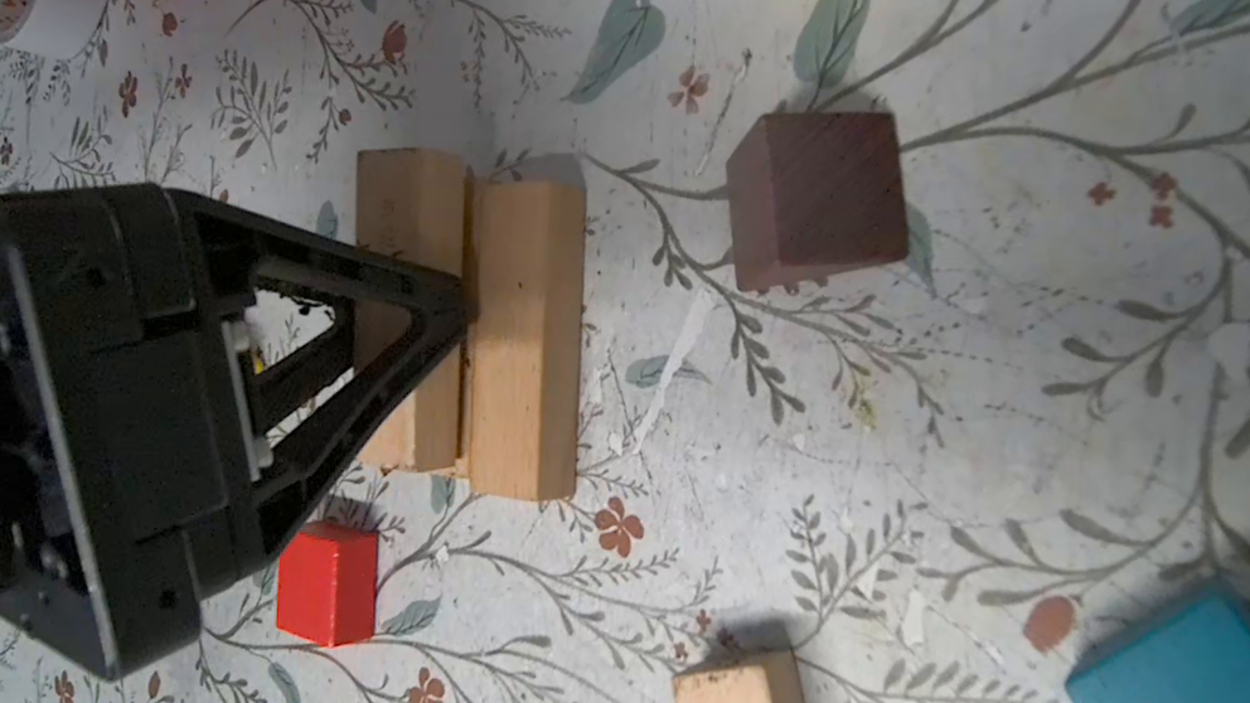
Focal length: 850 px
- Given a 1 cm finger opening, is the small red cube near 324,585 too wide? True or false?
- True.
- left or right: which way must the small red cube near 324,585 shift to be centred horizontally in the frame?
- Right.
